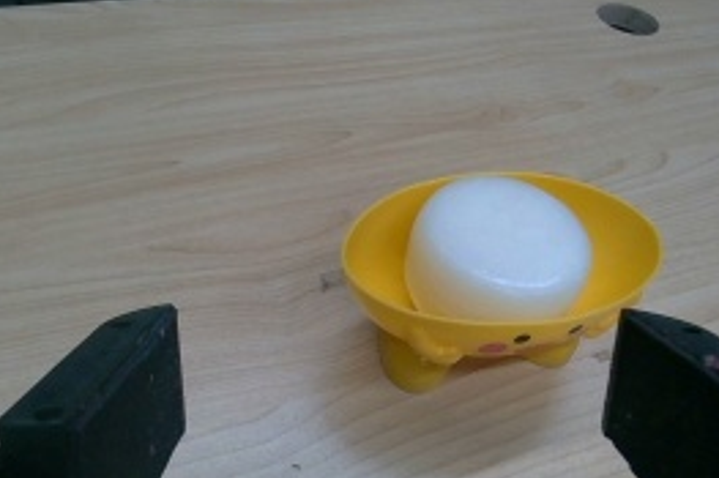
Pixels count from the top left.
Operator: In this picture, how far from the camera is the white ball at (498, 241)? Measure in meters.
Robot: 0.206 m
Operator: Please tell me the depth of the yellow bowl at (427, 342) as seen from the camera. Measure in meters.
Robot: 0.205 m
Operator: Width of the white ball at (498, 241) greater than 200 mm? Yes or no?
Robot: no
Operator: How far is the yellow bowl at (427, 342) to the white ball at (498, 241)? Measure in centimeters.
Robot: 4.3 cm
